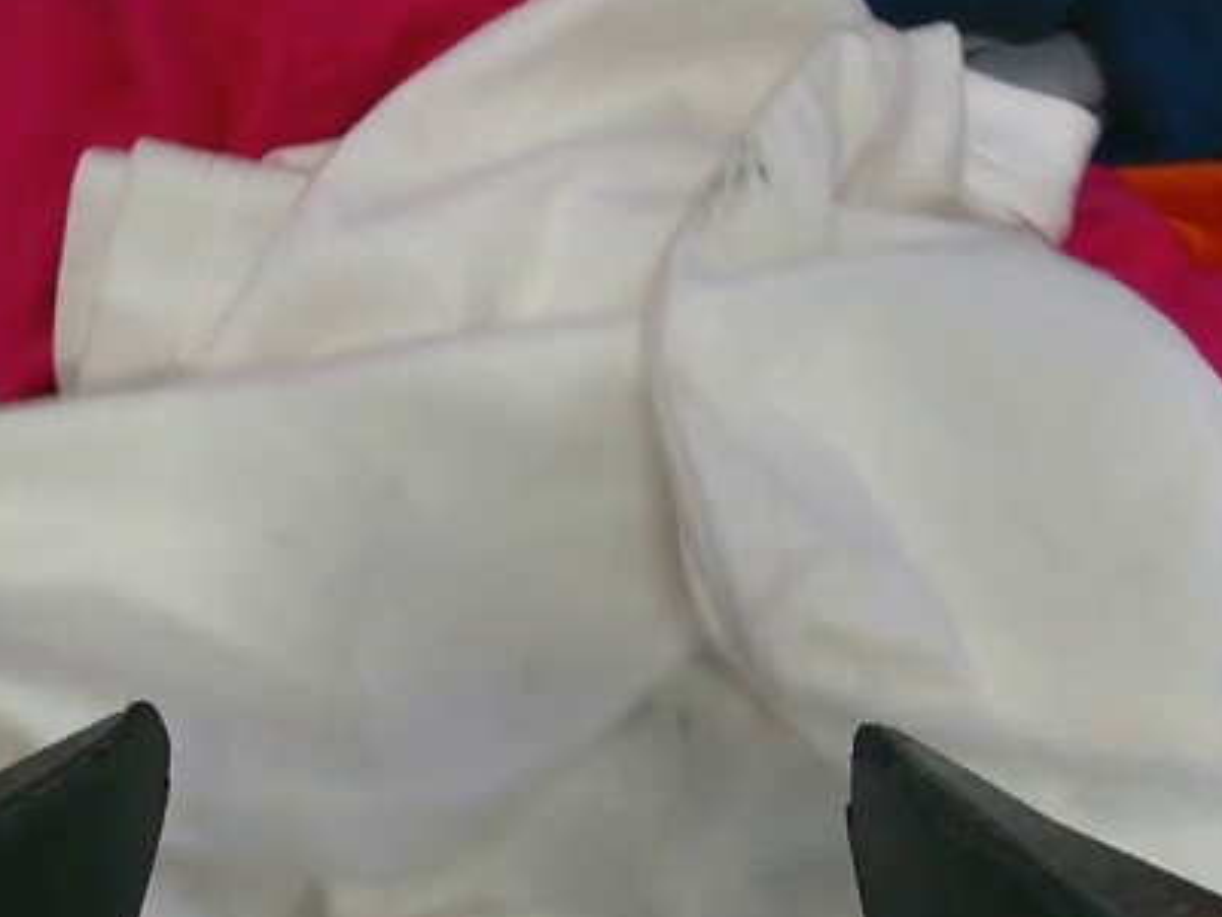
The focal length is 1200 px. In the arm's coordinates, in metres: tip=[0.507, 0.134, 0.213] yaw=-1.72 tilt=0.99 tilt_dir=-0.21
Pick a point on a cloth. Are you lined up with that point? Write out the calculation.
Cloth: at (239, 10)
Where the gripper would land, going straight down: (484, 741)
Error right in the image ≈ -0.048 m
Error up in the image ≈ 0.133 m
Image right, in the arm's axes = (cos(yaw), sin(yaw)) = (cos(-1.72), sin(-1.72)) = (-0.149, -0.989)
Image up, in the arm's axes = (-sin(yaw), cos(yaw)) = (0.989, -0.149)
Move = error right × image right + error up × image up = -0.048 × (-0.149, -0.989) + 0.133 × (0.989, -0.149) = (0.139, 0.028) m
Goal = tip + move = (0.507, 0.134) + (0.139, 0.028) = (0.646, 0.162) m
Length of the move = √(0.139² + 0.028²) = 0.142 m
Lined up (within 0.02 m)? 0.142 ≥ 0.02, so no
